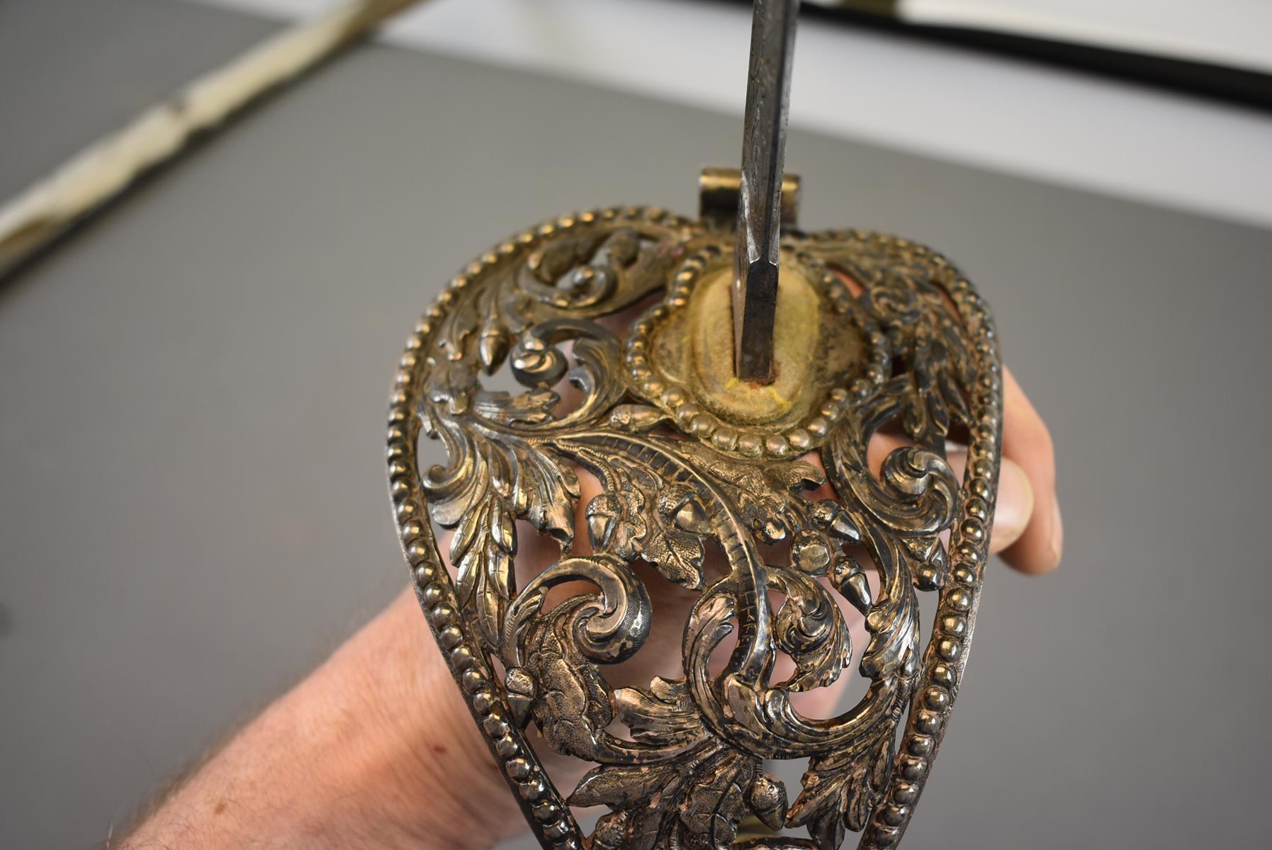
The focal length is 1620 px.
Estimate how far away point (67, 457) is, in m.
0.40
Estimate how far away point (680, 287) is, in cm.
29.9
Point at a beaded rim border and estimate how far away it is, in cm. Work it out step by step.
Location: (756, 433)
Opposite edges: (623, 355), (886, 377)
Span in the image = sqrt((886 - 623)^2 + (377 - 355)^2) = 264 px
Real span ≈ 4.6 cm
Distance = focal length * real span / span in the image = 1620 * 4.6 / 264 = 28.2 cm
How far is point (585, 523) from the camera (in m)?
0.27
